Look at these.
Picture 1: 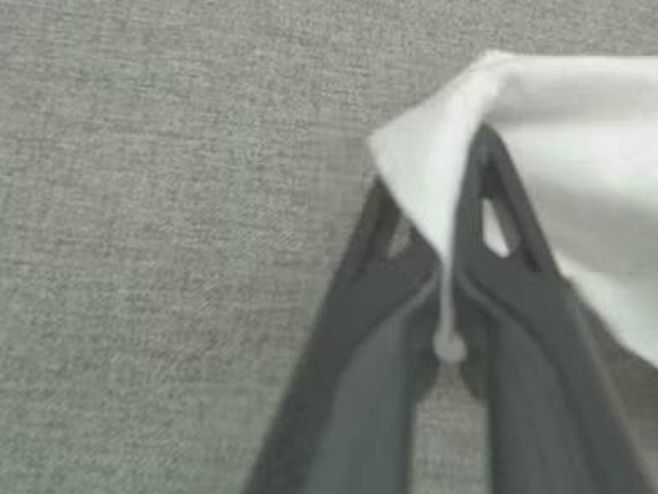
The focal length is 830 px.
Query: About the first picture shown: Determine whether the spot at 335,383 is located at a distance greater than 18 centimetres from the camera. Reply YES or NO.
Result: NO
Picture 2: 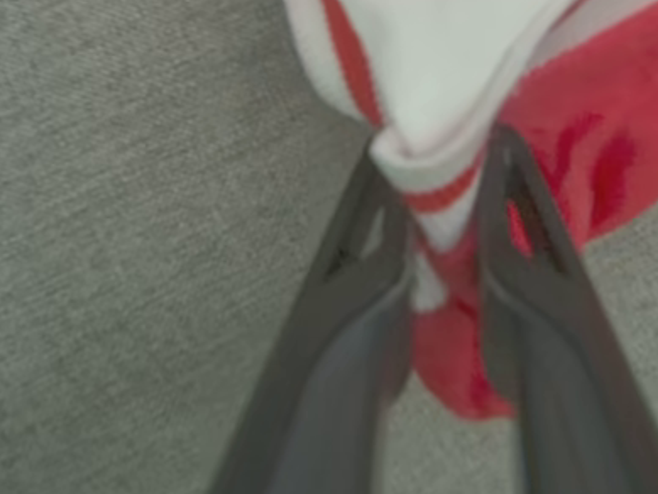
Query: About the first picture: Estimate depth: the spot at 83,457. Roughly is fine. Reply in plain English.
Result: Roughly 15 centimetres.
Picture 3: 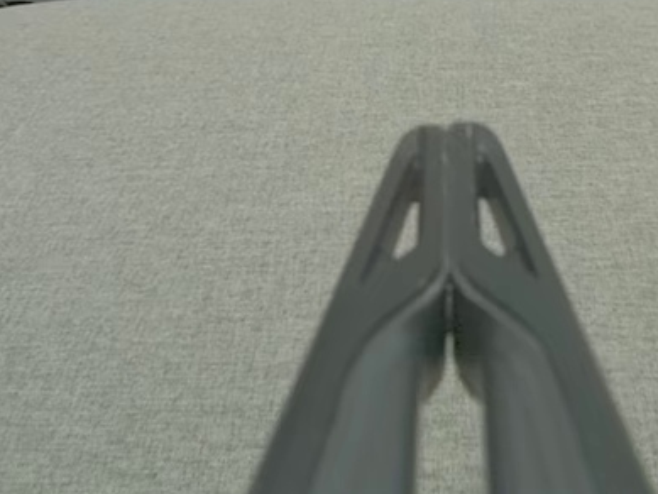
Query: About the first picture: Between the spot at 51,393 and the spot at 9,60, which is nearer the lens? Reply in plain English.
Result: That's the spot at 51,393.
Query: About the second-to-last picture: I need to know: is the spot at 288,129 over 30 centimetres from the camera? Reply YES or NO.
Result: NO
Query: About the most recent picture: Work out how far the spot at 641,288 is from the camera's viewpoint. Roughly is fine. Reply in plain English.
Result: Depth: 27 centimetres.
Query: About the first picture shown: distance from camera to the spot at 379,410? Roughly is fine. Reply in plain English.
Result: 7 centimetres or so.
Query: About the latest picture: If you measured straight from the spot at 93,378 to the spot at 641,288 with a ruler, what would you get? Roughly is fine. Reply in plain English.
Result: 18 centimetres
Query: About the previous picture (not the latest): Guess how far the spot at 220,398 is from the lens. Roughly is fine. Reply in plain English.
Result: Maybe 15 centimetres.
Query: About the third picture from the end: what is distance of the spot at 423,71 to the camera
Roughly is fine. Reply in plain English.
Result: Roughly 19 centimetres from the viewpoint.
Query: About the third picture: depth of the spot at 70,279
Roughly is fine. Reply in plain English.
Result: It's about 31 centimetres away.
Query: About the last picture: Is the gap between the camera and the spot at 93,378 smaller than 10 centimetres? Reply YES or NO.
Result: NO
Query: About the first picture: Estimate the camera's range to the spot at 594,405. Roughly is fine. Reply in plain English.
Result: Its depth is about 7 centimetres.
